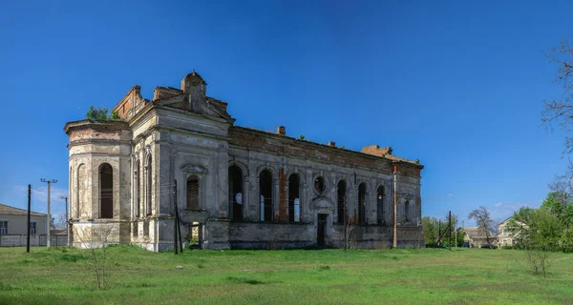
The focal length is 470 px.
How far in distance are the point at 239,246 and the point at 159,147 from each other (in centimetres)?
869

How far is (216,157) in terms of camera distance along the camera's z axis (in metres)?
29.8

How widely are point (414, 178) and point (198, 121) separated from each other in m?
26.5

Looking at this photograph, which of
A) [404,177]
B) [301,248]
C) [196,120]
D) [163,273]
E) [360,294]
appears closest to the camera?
[360,294]

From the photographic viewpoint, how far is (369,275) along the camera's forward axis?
16938 mm

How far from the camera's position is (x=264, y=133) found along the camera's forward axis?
33.9m

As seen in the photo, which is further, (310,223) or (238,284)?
(310,223)

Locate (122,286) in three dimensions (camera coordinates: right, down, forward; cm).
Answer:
(-440, 360, 1269)

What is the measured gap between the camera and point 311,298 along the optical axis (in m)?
11.1

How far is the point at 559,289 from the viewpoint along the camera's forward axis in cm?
1380

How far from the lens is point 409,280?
51.5 feet

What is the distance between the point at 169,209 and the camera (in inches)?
1076

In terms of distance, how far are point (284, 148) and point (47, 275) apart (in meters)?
22.1

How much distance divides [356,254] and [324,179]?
27.9 ft

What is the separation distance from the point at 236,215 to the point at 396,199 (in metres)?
16.9

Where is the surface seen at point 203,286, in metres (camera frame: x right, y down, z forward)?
(-2.27, 3.69, 12.99)

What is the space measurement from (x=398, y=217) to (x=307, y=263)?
23602 millimetres

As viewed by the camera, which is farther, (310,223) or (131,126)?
(310,223)

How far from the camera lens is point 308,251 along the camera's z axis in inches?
1275

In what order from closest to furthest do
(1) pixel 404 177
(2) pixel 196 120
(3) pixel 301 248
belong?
(2) pixel 196 120 → (3) pixel 301 248 → (1) pixel 404 177

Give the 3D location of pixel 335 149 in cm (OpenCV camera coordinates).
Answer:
(413, -28, 3972)

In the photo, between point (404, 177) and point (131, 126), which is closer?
point (131, 126)

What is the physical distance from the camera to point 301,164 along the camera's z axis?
36781 millimetres
